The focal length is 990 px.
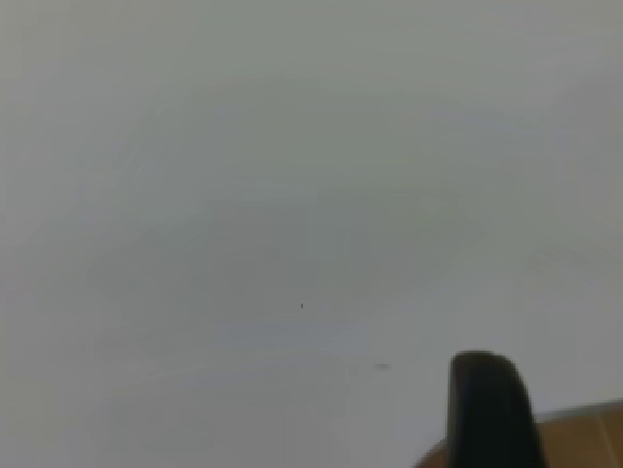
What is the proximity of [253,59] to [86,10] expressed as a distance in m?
0.102

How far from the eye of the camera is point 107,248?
1.676 feet

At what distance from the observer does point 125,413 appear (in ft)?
1.568

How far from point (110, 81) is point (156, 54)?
3.0cm

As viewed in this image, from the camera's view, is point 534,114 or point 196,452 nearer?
point 196,452

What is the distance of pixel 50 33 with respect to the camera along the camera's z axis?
56.2 centimetres

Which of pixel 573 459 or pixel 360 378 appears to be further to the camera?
pixel 573 459

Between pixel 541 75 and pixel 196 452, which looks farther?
pixel 541 75

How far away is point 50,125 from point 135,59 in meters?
0.060

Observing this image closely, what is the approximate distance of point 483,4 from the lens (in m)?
0.565

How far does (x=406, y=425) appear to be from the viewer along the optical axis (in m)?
0.473

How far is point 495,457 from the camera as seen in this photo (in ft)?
0.327

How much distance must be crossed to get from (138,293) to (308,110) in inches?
5.32

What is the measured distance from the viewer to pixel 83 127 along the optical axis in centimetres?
53.8

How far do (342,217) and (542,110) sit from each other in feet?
0.416

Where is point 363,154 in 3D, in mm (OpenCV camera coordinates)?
(28, -43, 529)

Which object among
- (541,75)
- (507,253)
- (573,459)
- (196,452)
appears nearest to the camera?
(196,452)

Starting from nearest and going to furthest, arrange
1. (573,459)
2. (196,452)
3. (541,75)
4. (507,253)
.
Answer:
(196,452) < (507,253) < (541,75) < (573,459)

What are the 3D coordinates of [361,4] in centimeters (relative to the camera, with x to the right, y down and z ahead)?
(2.9, -13.3, 56.6)

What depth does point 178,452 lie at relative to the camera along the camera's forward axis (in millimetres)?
471

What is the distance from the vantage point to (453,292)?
1.634ft

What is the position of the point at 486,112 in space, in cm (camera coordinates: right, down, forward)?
(9.6, -6.6, 53.8)

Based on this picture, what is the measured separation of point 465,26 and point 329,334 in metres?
0.198
